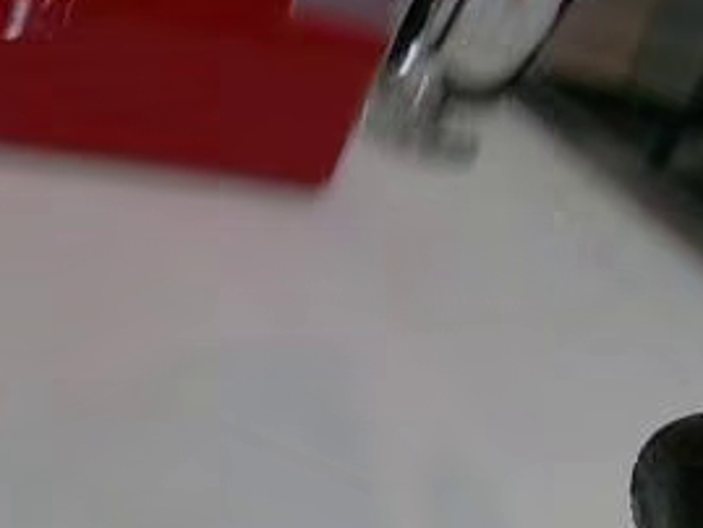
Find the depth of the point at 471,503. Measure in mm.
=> 225 millimeters from the camera.
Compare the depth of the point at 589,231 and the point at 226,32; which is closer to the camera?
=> Should be the point at 226,32.
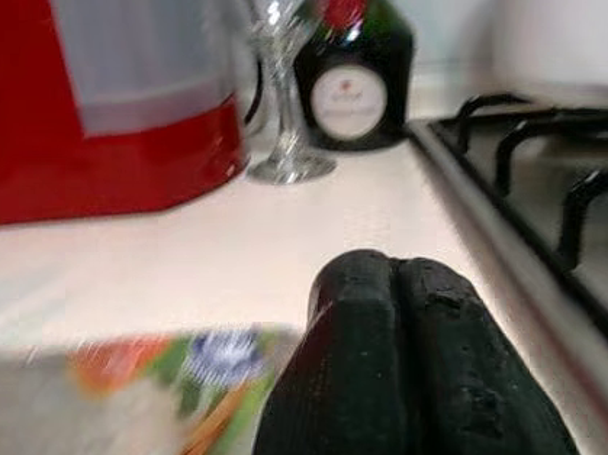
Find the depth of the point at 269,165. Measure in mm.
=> 413 millimeters from the camera.
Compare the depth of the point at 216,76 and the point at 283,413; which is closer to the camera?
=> Should be the point at 283,413.
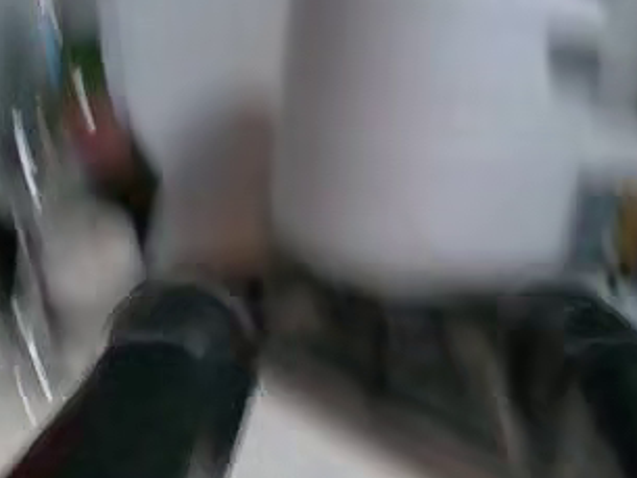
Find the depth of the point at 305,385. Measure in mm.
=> 416 millimeters from the camera.
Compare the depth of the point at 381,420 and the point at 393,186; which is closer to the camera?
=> Should be the point at 381,420.
